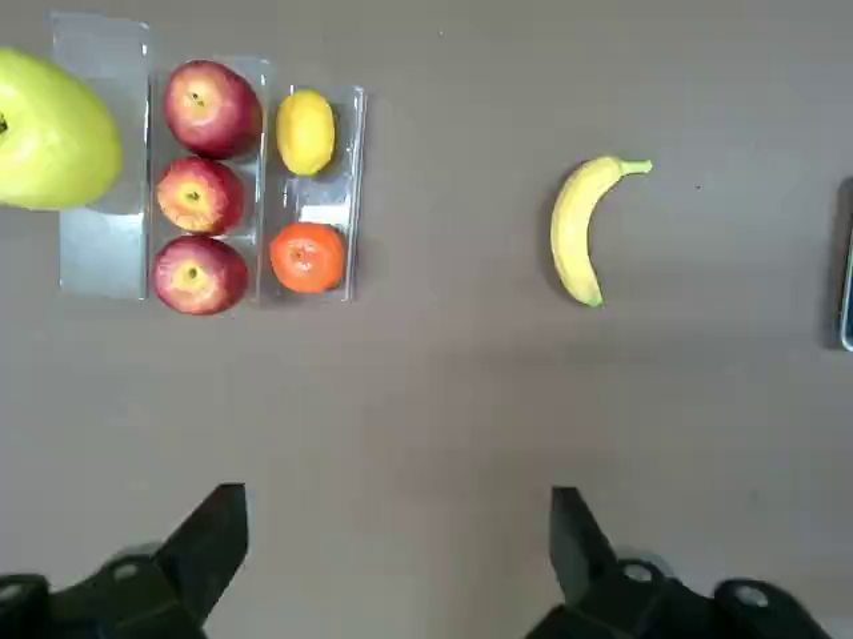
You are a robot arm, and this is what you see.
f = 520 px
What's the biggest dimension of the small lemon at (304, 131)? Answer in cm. 8 cm
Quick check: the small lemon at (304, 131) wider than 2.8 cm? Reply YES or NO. YES
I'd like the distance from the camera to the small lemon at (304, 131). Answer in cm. 51 cm
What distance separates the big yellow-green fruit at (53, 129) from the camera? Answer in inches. 15 in
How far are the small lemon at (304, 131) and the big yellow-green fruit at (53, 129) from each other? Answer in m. 0.21 m
